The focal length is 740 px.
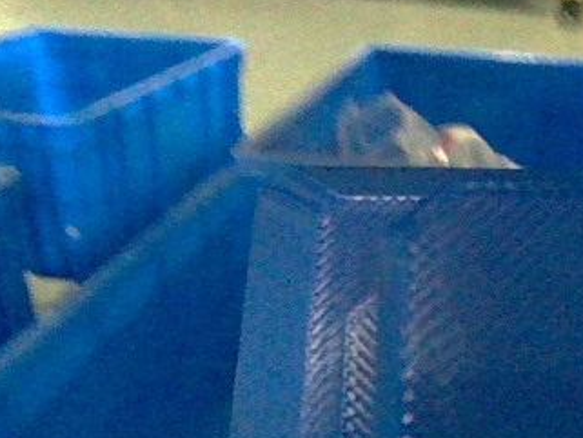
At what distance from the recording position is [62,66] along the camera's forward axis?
109.8cm

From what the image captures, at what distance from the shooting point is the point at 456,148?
0.813m

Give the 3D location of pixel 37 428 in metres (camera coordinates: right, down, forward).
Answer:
(-0.111, 0.094, 0.342)

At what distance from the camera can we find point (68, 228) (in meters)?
0.710

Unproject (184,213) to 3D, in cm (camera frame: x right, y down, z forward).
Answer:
(-6.5, -0.3, 48.2)

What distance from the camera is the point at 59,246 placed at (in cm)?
72.0

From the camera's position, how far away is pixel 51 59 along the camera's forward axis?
3.594 feet

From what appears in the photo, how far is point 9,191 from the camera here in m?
0.545

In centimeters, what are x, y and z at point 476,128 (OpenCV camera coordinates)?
(24.3, -12.0, 94.9)

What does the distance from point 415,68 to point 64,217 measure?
1.562 ft

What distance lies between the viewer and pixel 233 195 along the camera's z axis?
53.7 cm

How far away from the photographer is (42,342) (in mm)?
347

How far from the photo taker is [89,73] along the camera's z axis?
42.88 inches
